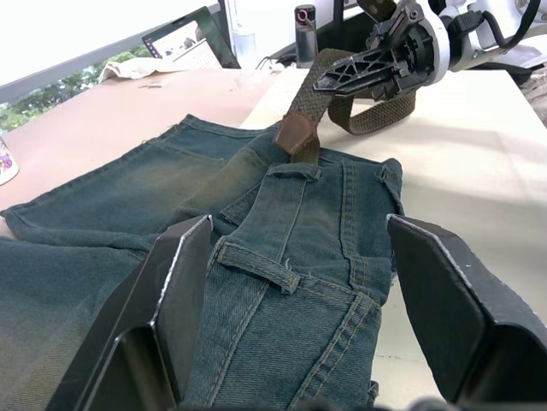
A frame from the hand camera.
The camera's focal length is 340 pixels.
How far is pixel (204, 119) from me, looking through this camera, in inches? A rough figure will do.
It's roughly 20in from the lens.

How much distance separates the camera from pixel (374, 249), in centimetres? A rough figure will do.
It's roughly 26cm from the lens.

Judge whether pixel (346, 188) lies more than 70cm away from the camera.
No.

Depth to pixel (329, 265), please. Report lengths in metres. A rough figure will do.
I'd say 0.25m.

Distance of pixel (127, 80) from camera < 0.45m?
No.

